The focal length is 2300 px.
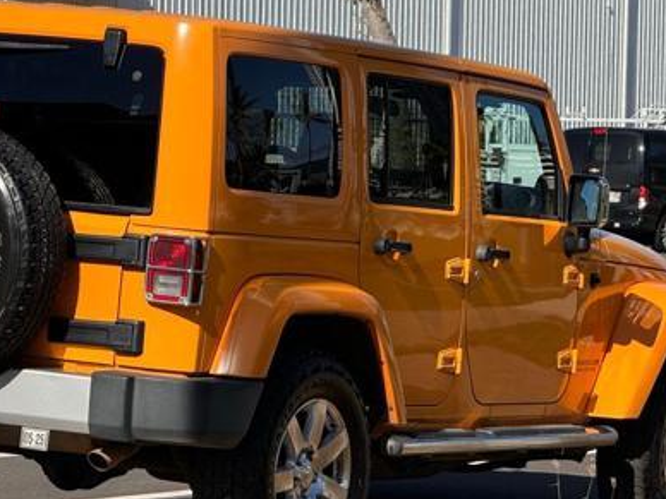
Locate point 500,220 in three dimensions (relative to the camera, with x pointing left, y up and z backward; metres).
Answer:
(-0.76, 0.13, -10.43)

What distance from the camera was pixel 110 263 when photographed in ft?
28.4

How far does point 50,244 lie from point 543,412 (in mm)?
3193

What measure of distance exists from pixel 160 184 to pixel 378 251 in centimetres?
126

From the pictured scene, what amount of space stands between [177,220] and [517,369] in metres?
2.57

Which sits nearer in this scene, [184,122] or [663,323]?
[184,122]

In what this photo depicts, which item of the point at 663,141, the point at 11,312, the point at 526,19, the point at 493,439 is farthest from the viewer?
the point at 526,19

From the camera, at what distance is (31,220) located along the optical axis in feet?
27.9

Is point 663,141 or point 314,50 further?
point 663,141

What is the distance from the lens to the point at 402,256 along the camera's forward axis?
31.9ft

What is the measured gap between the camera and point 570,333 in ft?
35.8

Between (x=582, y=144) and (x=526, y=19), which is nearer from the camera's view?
(x=582, y=144)

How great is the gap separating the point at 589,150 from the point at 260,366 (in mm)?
28288

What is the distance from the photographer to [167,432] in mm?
8436

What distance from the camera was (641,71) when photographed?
53.8 m

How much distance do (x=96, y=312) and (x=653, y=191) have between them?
28412mm

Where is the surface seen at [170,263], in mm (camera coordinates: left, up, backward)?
(604, -51, -8531)

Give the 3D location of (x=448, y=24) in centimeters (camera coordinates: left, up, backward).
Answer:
(-240, 466, -4765)

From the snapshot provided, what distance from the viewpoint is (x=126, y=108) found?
880 cm

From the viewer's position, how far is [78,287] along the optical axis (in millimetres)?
8714

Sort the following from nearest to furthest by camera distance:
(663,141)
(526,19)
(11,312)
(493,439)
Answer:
(11,312)
(493,439)
(663,141)
(526,19)

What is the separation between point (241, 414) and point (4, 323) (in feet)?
3.11

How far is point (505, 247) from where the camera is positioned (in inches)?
412
